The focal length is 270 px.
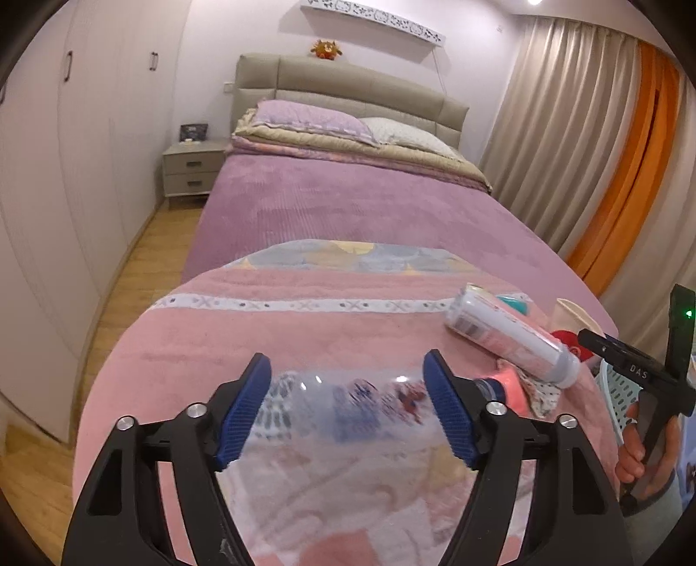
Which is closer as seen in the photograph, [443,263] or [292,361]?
[292,361]

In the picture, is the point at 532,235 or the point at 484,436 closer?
the point at 484,436

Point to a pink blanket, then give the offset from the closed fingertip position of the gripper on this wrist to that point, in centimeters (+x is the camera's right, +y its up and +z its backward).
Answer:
(209,348), offset (-10.9, -1.2, -5.5)

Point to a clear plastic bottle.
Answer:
[348,400]

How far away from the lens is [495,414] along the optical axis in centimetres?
6.7

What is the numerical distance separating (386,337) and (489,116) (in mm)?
2786

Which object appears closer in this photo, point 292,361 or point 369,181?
point 292,361

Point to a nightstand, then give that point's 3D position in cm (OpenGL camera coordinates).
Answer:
[194,172], at (-104.3, 78.5, -146.9)

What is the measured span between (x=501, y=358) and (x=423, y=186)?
49.00 inches

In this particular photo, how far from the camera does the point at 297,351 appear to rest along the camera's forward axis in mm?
206

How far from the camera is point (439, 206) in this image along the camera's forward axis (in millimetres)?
1118

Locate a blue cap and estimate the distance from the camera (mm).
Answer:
(489,386), 181 mm

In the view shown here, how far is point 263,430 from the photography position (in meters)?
0.156

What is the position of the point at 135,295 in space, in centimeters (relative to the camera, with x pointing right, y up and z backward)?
(-102.9, -3.5, -99.6)

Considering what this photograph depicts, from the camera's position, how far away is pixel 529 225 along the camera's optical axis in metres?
1.827

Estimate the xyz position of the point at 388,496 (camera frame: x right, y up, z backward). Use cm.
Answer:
(2.7, -14.0, -13.9)

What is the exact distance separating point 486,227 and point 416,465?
117.6 centimetres

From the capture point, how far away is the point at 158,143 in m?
1.293

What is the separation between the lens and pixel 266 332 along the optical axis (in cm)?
21.1

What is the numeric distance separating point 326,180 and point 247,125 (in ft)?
2.003

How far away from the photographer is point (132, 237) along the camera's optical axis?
119.0 cm
